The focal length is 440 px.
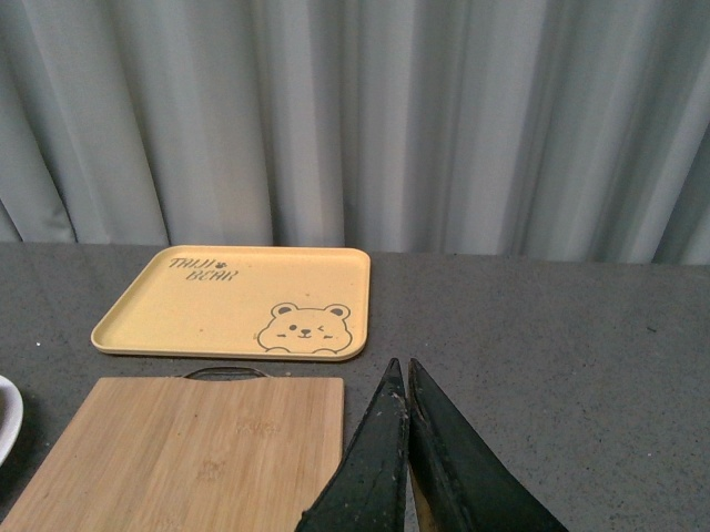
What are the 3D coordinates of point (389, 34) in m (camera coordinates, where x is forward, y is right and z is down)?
(0.543, 0.042, -0.293)

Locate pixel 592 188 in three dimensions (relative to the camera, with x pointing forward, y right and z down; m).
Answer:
(0.601, 0.325, -0.113)

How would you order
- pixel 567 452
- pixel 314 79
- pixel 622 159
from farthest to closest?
pixel 622 159
pixel 314 79
pixel 567 452

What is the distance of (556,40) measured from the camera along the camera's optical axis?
541mm

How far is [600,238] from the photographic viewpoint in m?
0.666

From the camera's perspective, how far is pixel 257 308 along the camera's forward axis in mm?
552

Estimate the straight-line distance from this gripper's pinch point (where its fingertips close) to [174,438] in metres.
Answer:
0.338

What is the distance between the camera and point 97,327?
50.2 centimetres

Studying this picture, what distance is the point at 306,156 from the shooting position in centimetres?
61.1

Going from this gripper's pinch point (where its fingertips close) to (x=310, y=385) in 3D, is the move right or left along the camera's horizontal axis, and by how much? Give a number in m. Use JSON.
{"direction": "left", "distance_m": 0.052}

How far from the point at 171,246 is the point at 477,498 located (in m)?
0.716

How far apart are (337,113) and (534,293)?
1.176ft

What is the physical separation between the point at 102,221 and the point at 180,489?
0.485m

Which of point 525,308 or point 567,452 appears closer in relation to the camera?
point 567,452

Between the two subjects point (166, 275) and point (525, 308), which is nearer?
point (525, 308)

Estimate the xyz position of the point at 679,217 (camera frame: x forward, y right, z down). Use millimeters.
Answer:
(646, 478, -79)

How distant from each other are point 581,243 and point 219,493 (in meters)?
0.579

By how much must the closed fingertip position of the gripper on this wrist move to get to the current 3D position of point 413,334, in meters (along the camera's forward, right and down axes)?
(0.414, 0.059, 0.050)

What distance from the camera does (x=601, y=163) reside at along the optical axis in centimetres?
58.2

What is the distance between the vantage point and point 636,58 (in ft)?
1.692

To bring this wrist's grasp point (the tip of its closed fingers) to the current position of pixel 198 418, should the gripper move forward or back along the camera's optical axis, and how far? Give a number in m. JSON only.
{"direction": "forward", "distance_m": 0.289}

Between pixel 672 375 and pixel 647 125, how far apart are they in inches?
13.19

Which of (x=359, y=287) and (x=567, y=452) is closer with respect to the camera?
(x=567, y=452)

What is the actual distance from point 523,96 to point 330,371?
1.349 ft

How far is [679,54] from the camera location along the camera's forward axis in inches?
21.20

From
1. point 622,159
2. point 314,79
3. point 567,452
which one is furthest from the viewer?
point 622,159

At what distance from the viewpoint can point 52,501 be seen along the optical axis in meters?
0.326
